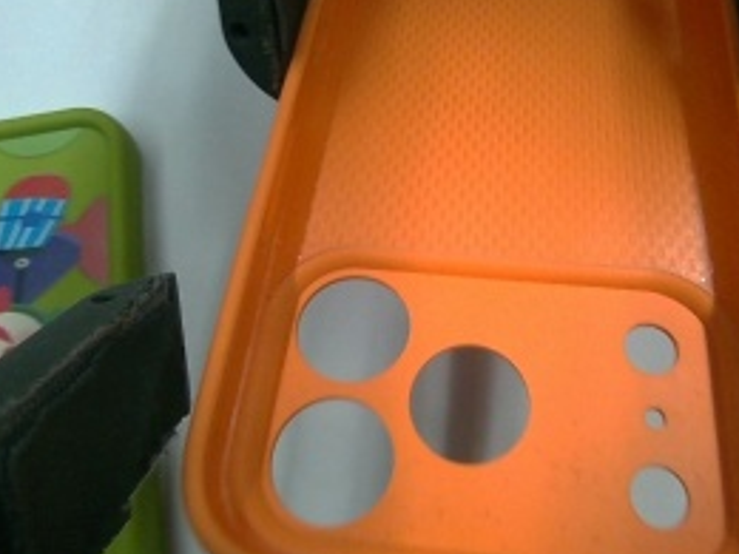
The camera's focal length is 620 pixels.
Point (177, 228) — depth?
A) 18.9 centimeters
B) 32.0 centimeters
C) 54.1 centimeters
D) 11.1 centimeters
A
Let me know the depth of point (510, 66).
A) 10.4 centimeters
B) 5.0 centimeters
C) 2.4 centimeters
D) 21.5 centimeters
A
whether point (353, 487) is farther from the viewer than point (603, 402)
A) Yes
B) No
A
How far does point (544, 151) lie from the point of view of this shot?
A) 4.9 centimeters
B) 9.6 centimeters
C) 2.5 centimeters
B
the depth at point (655, 208)?
A) 9.0 centimeters
B) 26.4 centimeters
C) 15.4 centimeters
D) 45.2 centimeters
A
Quick one: depth of point (655, 277)?
A) 4.6 centimeters
B) 9.3 centimeters
C) 18.6 centimeters
D) 2.3 centimeters
B
How much distance lies between point (655, 277) and point (510, 66), point to point?
A) 2.3 centimeters
B) 4.3 centimeters
B
